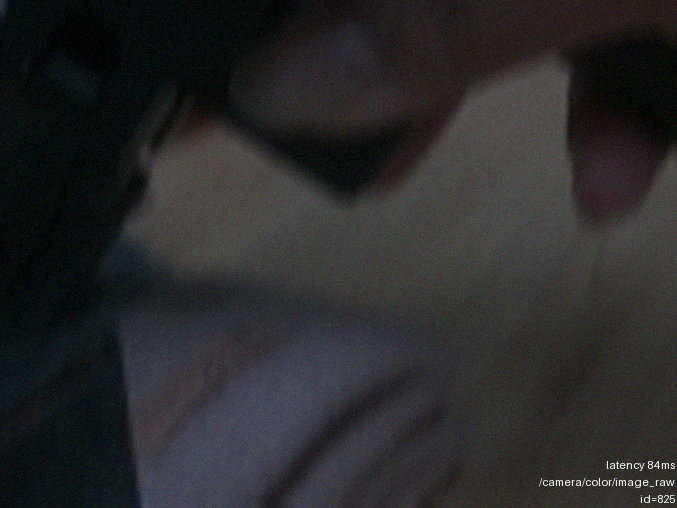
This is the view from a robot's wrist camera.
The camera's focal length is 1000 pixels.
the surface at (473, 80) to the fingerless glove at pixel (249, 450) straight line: 6.3 centimetres
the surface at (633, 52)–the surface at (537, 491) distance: 8.2 centimetres
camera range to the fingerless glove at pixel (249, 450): 15.0 centimetres
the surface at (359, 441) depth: 16.4 centimetres
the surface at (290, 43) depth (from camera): 13.7 centimetres
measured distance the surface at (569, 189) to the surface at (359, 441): 13.5 centimetres
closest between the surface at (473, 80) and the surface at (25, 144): the surface at (473, 80)
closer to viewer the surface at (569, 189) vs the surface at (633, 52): the surface at (633, 52)
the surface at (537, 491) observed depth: 17.8 centimetres
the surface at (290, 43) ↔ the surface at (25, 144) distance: 4.5 centimetres
